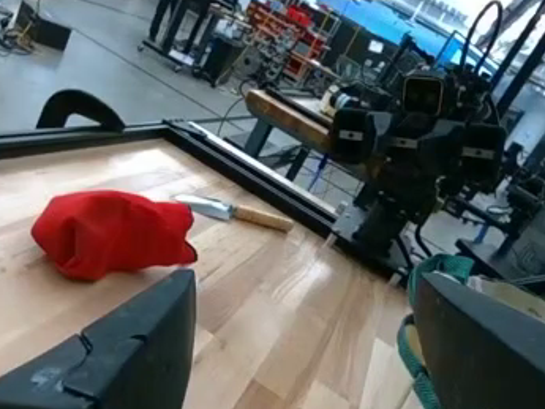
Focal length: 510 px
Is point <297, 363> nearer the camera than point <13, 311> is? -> no
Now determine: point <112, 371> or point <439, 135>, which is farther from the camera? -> point <439, 135>
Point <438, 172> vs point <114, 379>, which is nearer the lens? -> point <114, 379>
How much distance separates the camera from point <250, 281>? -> around 20.4 inches
